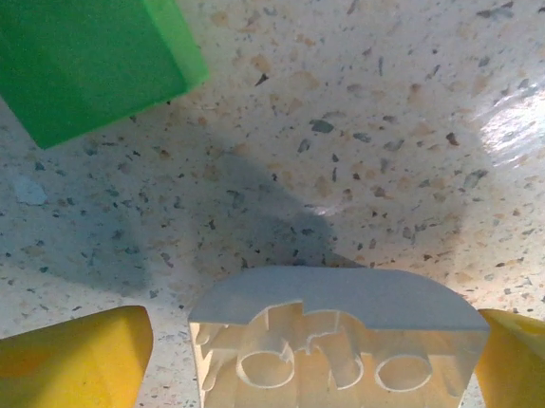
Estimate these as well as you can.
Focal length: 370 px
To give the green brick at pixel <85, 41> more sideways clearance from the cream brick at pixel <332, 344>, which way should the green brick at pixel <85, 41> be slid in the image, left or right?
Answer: left
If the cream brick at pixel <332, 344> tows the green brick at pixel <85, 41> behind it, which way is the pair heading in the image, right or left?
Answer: right
